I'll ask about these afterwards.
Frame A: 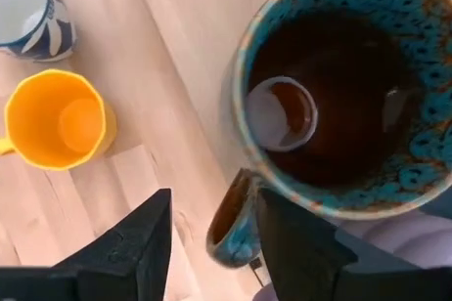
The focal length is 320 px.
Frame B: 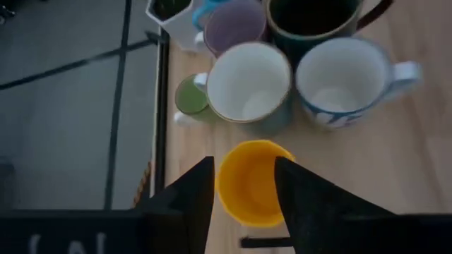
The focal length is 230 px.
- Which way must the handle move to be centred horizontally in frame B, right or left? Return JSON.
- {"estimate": "left"}
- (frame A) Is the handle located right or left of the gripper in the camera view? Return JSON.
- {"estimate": "left"}
